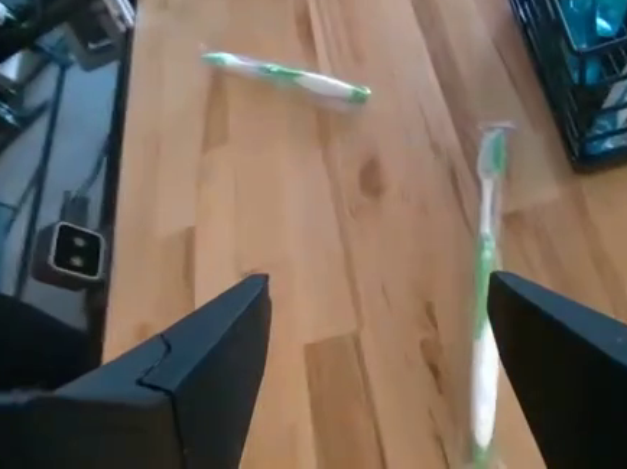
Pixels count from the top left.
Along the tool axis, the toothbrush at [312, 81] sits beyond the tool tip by 12 inches.
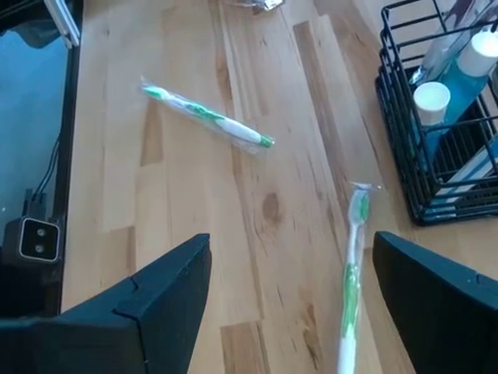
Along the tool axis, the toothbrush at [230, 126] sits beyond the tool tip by 11 inches.
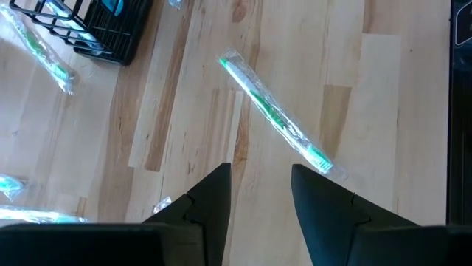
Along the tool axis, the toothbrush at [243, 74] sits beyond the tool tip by 8 inches.
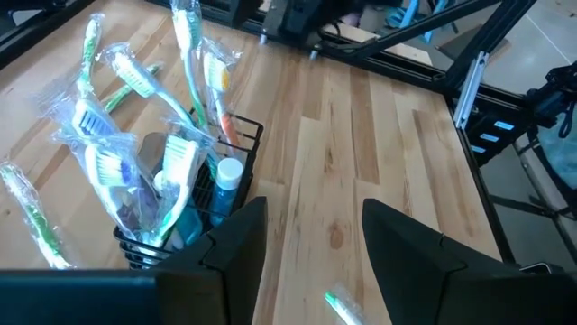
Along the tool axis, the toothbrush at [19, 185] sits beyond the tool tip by 7 inches.
